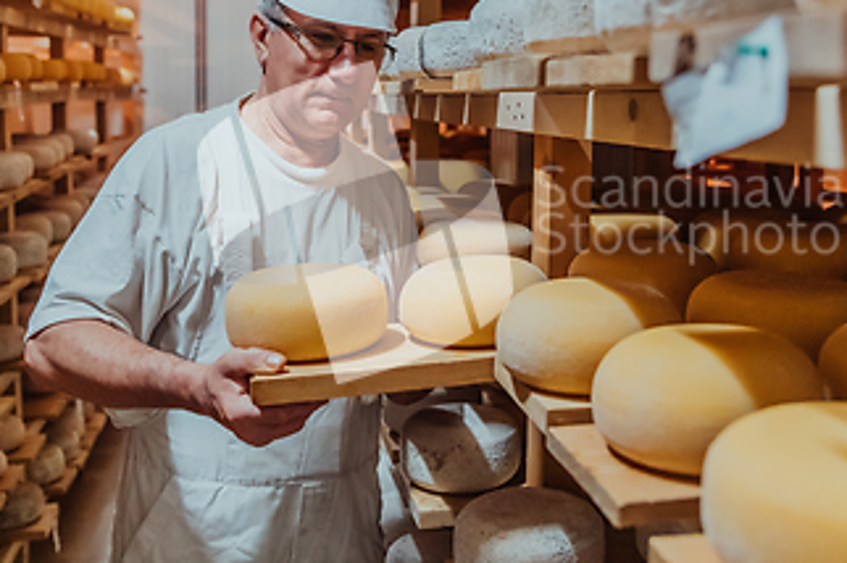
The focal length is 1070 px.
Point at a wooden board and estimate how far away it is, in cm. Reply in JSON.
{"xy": [374, 372], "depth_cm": 146.4}
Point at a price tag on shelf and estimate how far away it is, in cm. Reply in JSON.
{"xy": [729, 96], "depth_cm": 85.7}
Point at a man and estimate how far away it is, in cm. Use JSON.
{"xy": [169, 301], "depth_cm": 183.9}
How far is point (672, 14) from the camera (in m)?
0.98
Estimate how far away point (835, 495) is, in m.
0.91
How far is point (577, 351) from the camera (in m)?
1.30
